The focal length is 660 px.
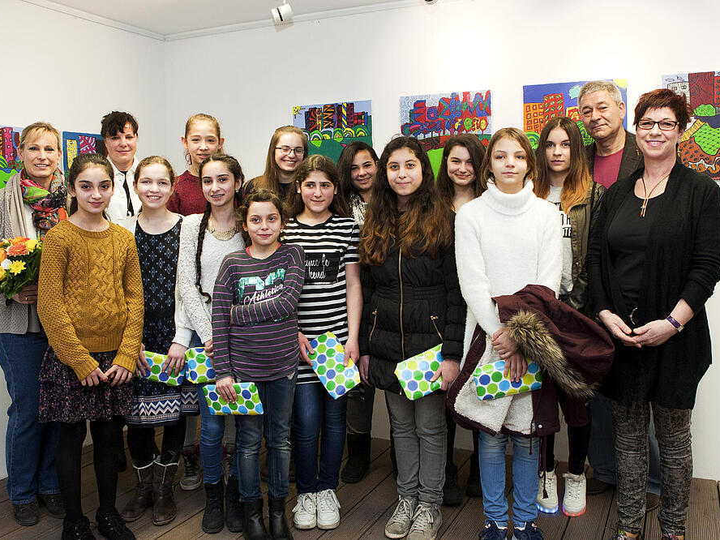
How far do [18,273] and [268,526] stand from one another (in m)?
1.47

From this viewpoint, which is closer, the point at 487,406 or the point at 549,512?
the point at 487,406

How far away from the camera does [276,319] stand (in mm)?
2583

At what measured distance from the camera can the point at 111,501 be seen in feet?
8.98

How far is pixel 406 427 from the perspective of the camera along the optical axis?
2720 millimetres

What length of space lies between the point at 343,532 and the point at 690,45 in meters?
2.87

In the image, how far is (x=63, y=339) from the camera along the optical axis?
247 centimetres

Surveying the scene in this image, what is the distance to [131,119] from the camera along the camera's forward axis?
3364mm

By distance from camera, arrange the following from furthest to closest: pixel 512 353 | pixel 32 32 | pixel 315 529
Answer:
pixel 32 32, pixel 315 529, pixel 512 353

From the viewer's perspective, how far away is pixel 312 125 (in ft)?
13.9

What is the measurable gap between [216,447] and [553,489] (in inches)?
59.0

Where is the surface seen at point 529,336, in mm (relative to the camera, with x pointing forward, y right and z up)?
(2286, 587, -229)

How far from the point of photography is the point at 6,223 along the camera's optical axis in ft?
9.38

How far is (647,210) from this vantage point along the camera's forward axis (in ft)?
7.98

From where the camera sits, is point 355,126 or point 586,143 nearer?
point 586,143

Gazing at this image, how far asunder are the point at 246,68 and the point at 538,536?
340 centimetres

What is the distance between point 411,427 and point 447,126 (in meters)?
1.89

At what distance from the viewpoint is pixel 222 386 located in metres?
2.58

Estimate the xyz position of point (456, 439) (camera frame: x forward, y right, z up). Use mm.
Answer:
(3841, 563, -989)

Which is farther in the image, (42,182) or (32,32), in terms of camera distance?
(32,32)

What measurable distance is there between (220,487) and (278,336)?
801mm

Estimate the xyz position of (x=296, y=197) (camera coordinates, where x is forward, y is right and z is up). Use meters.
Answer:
(2.89, -0.28, 0.32)

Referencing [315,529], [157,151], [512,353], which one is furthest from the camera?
[157,151]
